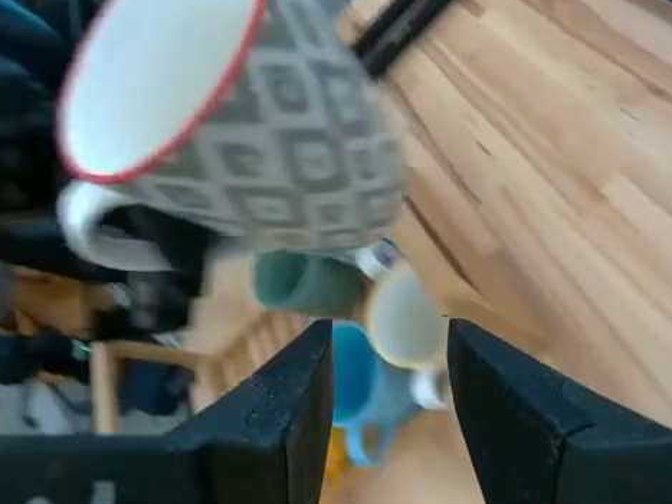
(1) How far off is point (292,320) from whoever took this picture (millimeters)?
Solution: Depth: 588 mm.
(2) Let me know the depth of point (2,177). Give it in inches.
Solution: Maybe 8.2 in.
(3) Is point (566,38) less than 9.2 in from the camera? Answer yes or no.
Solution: no
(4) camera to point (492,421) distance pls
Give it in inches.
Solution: Depth: 3.1 in.
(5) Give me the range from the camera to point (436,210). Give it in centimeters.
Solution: About 49.9 cm from the camera.
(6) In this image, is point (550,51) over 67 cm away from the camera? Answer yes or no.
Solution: no
